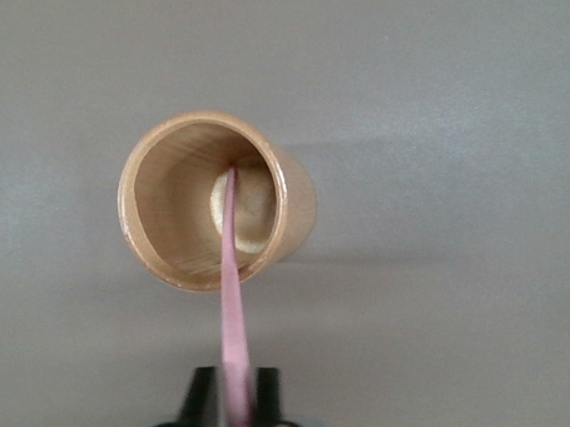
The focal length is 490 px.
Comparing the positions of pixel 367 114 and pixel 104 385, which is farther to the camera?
pixel 104 385

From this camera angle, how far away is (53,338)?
368 mm

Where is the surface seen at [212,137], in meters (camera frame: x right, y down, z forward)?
(-0.040, -0.042, 0.265)

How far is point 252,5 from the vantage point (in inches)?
13.35

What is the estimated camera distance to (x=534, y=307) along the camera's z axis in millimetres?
314

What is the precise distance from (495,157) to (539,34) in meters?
0.081

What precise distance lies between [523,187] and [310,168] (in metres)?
0.137

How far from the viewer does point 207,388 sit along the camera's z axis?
0.481 ft

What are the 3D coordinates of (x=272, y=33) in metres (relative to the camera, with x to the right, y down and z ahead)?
(-0.009, -0.125, 0.337)

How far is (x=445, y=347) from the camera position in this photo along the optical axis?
12.72 inches

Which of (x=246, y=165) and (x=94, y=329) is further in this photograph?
(x=94, y=329)

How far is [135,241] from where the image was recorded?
0.236 m

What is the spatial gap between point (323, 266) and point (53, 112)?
236 mm

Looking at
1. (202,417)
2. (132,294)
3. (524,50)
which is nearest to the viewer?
(202,417)

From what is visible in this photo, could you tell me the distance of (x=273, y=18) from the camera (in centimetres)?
33.7

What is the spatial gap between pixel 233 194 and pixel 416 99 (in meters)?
0.136

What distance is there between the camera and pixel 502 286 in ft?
1.040

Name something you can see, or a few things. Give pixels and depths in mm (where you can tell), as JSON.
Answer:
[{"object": "thin straight stick", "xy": [233, 331], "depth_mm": 180}, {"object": "cylindrical cup", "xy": [216, 202]}]
